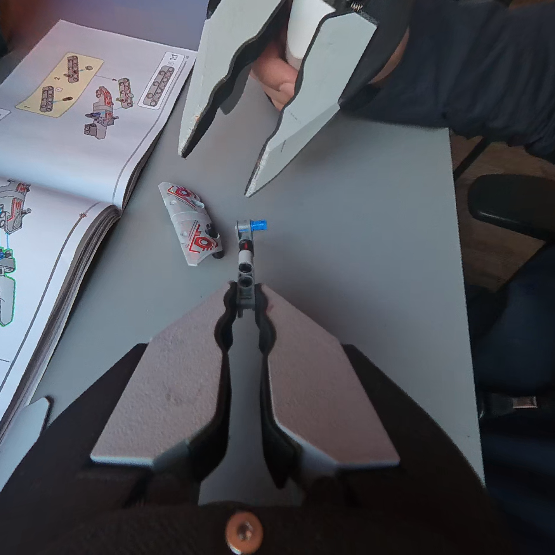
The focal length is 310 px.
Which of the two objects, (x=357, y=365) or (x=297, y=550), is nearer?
(x=297, y=550)

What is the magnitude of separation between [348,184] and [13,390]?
25.0 centimetres

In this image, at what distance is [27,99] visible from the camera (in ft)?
0.765

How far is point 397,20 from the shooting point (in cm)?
18.0

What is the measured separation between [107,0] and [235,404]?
0.403 metres

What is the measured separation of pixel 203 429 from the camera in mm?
65

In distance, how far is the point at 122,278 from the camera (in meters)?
0.177

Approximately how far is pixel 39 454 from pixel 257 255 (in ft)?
0.533

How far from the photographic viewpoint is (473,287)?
400 millimetres

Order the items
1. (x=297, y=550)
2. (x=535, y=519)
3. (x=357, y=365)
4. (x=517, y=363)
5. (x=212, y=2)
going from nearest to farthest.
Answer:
(x=297, y=550) < (x=357, y=365) < (x=212, y=2) < (x=535, y=519) < (x=517, y=363)

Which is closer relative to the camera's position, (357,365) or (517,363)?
(357,365)

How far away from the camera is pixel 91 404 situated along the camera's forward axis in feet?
0.224

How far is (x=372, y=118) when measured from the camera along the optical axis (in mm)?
308

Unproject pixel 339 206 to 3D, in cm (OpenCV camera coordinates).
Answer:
(4.4, -4.9, 24.5)

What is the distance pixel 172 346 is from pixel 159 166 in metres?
0.180

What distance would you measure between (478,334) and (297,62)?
0.877ft

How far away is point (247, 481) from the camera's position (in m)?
0.137

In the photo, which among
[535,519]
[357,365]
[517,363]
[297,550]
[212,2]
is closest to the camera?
[297,550]

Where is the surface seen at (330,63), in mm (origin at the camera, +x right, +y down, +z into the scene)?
(25, -105, 176)

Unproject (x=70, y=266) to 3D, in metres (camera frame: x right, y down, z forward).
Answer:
(-0.106, -0.004, 0.152)

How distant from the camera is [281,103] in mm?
253

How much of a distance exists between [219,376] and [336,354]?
0.035 metres
